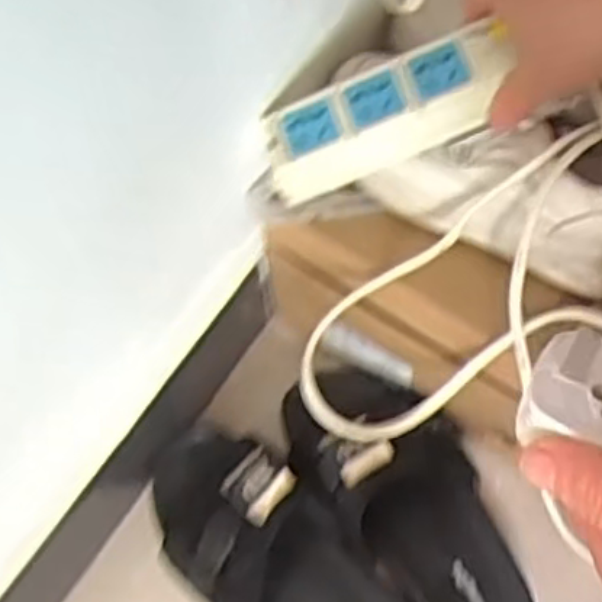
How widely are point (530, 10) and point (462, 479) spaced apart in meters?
0.344

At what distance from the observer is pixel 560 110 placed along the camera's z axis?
57.0 cm

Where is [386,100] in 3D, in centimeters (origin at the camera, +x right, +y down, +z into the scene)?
(5.3, -12.3, 57.0)

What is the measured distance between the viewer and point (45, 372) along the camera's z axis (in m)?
0.623

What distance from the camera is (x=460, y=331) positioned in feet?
2.002

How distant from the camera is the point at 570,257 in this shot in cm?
58.2

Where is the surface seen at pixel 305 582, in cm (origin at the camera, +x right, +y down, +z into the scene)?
(0.3, 20.1, 66.8)

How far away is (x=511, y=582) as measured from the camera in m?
0.664

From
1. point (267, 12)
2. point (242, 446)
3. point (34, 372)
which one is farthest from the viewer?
point (242, 446)

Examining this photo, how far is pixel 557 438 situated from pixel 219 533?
1.284ft

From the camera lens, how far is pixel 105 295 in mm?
636

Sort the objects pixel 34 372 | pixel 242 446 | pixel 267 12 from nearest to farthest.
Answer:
pixel 267 12
pixel 34 372
pixel 242 446

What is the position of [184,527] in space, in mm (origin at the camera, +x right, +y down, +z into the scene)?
(-81, 159, 665)

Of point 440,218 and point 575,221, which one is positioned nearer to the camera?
point 575,221

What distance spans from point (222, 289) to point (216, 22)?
189 mm

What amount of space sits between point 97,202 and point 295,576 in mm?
295

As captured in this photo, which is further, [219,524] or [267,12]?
[219,524]

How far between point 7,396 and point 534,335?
33.9cm

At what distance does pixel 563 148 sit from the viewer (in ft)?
1.803

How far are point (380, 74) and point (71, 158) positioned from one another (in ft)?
0.661

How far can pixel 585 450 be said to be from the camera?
10.93 inches

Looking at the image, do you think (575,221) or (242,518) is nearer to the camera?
(575,221)

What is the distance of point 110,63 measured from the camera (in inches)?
22.48
